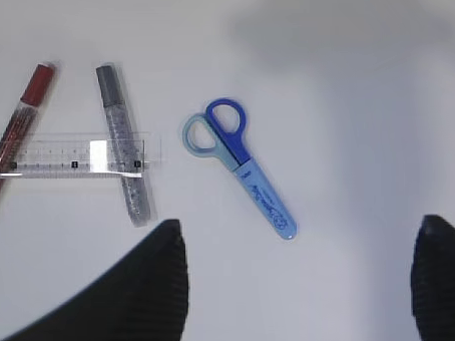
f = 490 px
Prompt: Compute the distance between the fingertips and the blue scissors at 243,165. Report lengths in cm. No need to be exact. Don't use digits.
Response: twenty-seven centimetres

